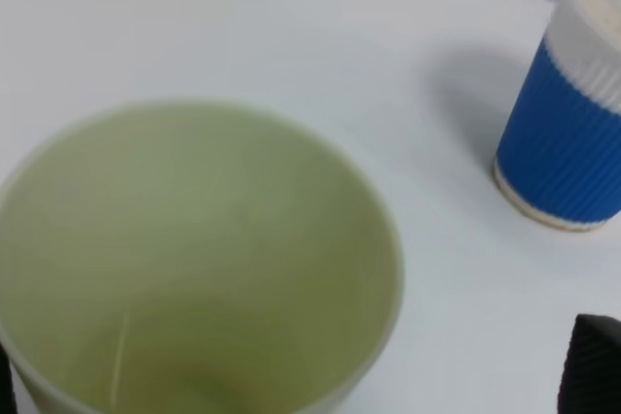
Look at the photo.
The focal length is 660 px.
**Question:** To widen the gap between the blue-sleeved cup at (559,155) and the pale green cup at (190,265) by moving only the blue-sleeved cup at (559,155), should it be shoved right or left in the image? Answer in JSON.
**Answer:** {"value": "right"}

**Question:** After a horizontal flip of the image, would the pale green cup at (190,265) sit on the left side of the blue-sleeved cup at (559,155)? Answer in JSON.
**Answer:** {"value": "no"}

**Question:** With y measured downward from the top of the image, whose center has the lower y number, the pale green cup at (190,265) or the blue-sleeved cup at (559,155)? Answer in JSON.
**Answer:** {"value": "the blue-sleeved cup"}

